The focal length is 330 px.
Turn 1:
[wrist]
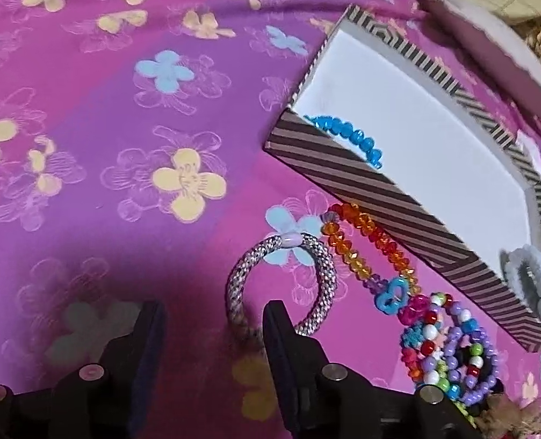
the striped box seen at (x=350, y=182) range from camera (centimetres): 18.7
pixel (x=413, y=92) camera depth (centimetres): 31.6
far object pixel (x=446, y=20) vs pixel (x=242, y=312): pixel (x=446, y=20)
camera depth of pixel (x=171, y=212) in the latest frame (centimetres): 15.7
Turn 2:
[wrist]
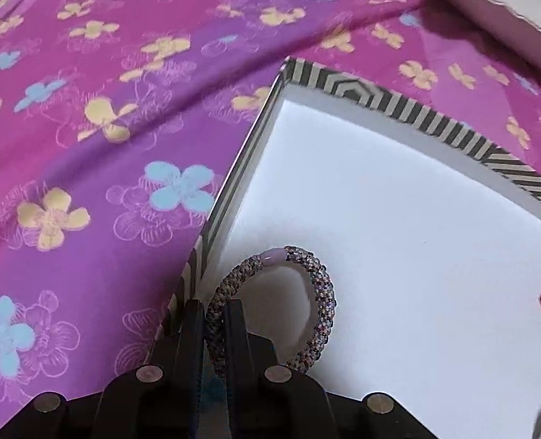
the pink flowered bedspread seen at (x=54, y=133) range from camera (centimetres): 16.3
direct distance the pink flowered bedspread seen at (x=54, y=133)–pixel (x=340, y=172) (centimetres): 17.3
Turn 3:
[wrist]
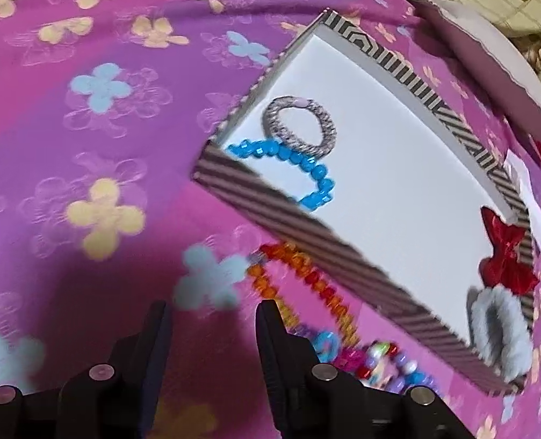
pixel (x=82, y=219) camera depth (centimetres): 14.2
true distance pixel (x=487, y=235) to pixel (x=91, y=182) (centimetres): 37.1
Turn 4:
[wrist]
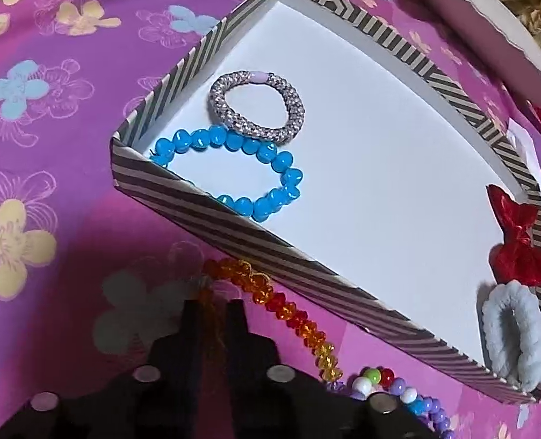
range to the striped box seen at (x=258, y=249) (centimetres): 12.5
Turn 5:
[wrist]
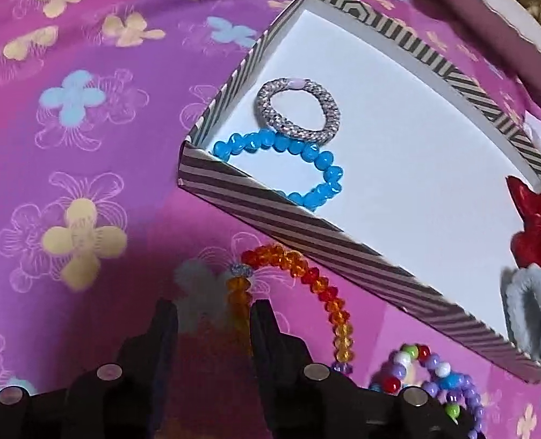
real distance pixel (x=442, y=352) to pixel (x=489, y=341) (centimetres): 3.2
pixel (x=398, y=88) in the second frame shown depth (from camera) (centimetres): 24.7
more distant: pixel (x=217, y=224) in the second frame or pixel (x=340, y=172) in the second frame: pixel (x=340, y=172) in the second frame
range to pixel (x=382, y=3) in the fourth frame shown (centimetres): 35.9
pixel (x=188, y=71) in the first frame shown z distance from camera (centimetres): 20.3
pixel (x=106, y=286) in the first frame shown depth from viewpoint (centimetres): 12.9
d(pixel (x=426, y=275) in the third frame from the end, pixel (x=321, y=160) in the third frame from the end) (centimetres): 12.1
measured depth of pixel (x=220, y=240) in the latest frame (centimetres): 15.3
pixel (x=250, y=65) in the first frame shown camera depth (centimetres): 22.9
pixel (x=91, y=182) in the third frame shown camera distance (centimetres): 15.1
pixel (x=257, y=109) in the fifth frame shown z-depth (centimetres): 18.9
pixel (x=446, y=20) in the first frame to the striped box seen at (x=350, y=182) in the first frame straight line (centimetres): 55.1
